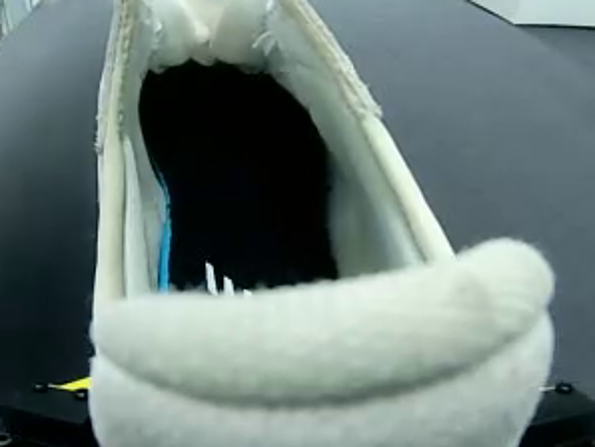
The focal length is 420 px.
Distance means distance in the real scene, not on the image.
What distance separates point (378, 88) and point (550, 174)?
135 millimetres

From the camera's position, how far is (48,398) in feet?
0.23

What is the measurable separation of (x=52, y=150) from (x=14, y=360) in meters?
0.16

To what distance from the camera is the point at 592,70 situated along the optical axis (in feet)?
1.07

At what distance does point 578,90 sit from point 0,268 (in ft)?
1.45

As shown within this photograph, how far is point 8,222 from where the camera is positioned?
0.21 meters

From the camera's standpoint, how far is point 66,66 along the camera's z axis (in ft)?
1.21

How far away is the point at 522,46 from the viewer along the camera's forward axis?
0.36 meters

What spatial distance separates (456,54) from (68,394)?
0.37 metres

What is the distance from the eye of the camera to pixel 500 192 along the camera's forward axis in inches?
8.14

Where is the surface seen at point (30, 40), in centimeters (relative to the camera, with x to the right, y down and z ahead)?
(-38.4, -25.8, 47.1)

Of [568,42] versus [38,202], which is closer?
[38,202]

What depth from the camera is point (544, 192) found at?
0.675 feet

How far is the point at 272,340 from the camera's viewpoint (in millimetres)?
47

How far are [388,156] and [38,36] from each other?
0.61 m

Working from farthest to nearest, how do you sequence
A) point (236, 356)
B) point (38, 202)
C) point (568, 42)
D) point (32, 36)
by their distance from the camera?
point (32, 36), point (568, 42), point (38, 202), point (236, 356)

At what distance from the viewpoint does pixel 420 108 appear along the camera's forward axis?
0.27 meters

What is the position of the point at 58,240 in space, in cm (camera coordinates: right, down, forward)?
(-12.5, 1.0, 19.5)

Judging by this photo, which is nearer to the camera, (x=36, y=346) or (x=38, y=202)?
(x=36, y=346)

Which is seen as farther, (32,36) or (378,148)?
(32,36)

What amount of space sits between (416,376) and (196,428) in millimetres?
27

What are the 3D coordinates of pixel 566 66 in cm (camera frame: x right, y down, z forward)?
(26.2, -15.2, 32.9)

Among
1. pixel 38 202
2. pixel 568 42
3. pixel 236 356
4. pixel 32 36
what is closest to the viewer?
pixel 236 356
